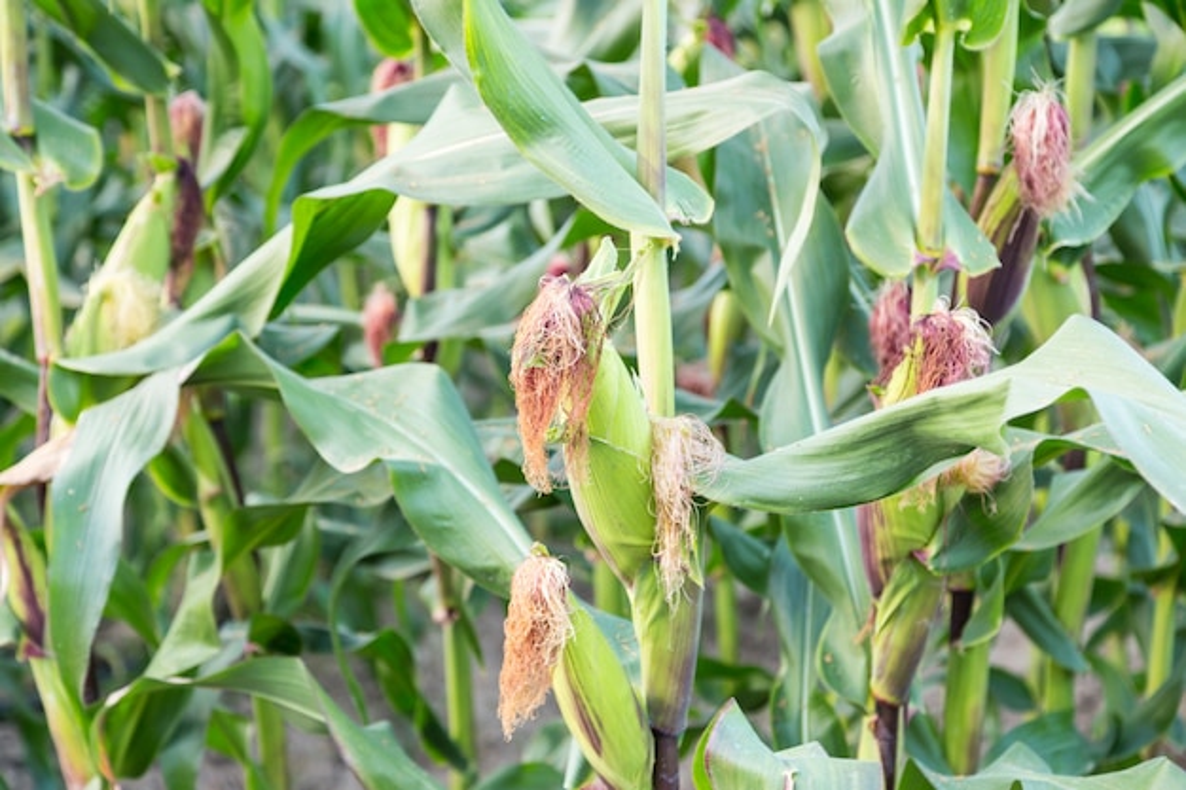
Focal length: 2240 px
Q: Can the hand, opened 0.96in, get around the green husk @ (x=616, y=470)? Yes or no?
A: No
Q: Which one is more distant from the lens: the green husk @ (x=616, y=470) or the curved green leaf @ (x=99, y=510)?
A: The curved green leaf
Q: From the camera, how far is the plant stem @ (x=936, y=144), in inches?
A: 65.5in
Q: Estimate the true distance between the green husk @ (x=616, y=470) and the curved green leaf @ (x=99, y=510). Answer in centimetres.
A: 56.4cm
